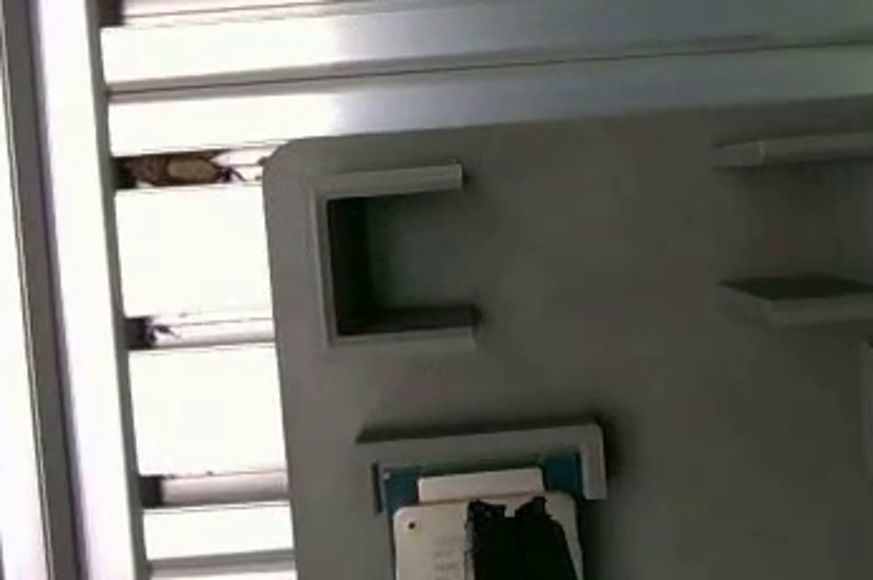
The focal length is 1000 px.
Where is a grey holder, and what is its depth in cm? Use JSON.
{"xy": [836, 197], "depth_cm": 23.7}
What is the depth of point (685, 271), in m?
0.242
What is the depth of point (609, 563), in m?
0.244
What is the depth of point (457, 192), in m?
0.241
